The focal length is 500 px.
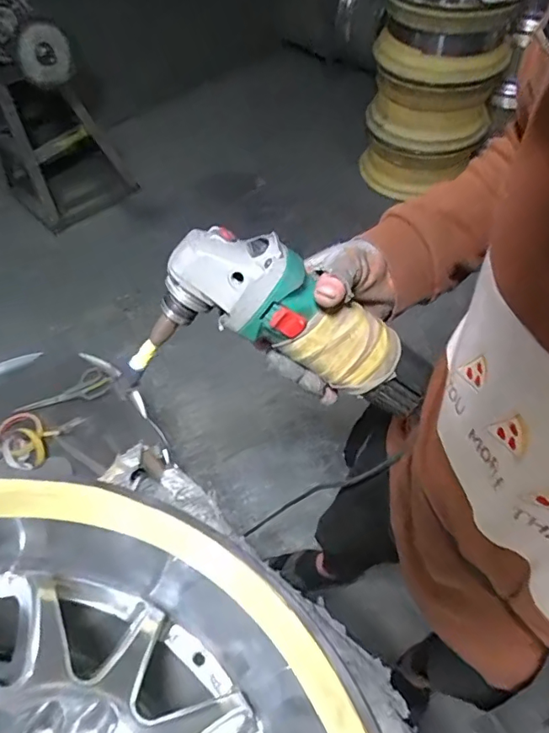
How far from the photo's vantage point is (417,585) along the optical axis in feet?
1.45

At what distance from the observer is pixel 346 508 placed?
751mm

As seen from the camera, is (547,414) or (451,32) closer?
(547,414)

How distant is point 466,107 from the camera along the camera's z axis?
5.065ft

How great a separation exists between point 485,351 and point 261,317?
0.15 m

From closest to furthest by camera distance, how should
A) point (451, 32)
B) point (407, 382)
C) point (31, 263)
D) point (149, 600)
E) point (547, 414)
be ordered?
point (547, 414)
point (407, 382)
point (149, 600)
point (451, 32)
point (31, 263)

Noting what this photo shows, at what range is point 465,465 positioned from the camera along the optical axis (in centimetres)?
34.0

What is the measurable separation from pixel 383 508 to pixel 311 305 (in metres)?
0.41

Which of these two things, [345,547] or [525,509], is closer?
[525,509]

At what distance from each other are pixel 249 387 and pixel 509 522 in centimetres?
113.2

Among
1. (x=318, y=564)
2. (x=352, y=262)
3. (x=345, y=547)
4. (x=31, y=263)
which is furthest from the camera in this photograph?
(x=31, y=263)

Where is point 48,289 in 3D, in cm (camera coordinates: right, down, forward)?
(-78.4, -26.7, 172.6)

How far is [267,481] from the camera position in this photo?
4.210 feet

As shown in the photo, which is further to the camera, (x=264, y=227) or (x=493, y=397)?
(x=264, y=227)

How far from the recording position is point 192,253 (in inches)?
13.61

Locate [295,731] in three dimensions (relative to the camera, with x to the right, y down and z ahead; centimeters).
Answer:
(1.9, 32.6, 44.4)

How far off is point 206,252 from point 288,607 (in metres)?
0.33

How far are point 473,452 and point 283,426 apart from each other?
3.403 feet

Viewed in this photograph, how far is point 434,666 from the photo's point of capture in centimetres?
70.7

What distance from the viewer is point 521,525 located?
293 mm

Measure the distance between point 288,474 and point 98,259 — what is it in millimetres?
1063

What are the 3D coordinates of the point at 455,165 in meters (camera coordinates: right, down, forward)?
(0.632, -0.702, 1.742)

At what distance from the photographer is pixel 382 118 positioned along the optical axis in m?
1.64
